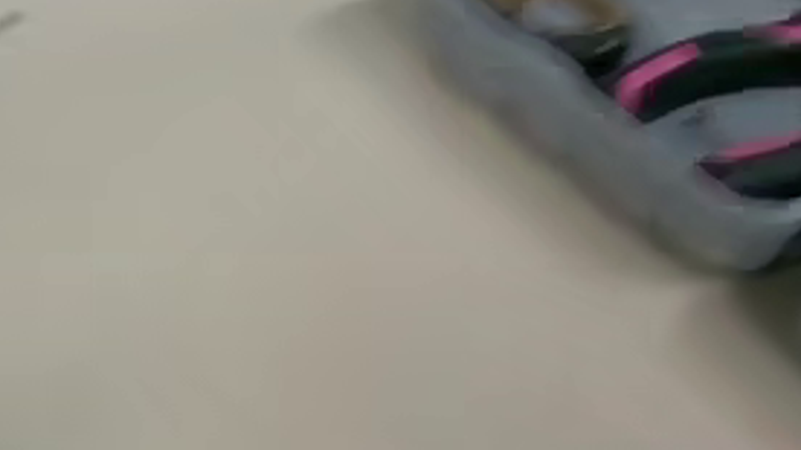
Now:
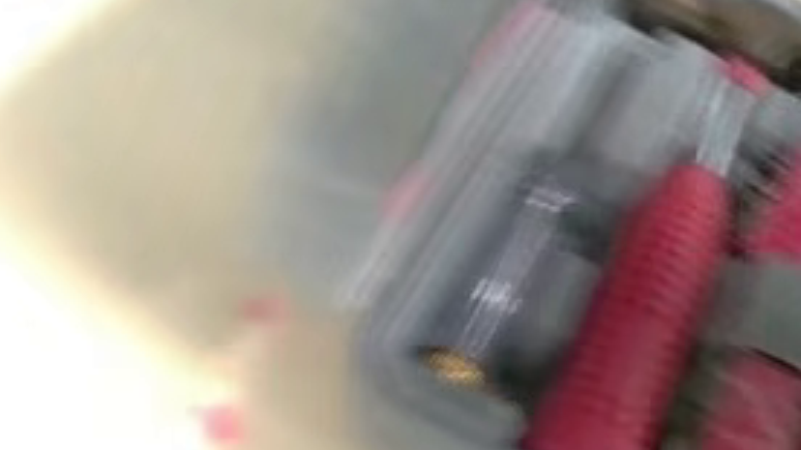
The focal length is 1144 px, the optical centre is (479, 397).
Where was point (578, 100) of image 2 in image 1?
out of view
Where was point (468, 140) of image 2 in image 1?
out of view
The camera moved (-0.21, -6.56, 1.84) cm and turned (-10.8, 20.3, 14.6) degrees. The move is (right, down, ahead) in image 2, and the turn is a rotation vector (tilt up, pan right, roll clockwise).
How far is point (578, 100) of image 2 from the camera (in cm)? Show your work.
Same point in image 1: out of view, so can't triangulate
Depth ≈ 26.9 cm
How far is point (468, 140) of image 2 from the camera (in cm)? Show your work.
Same point in image 1: out of view, so can't triangulate
Depth ≈ 24.3 cm
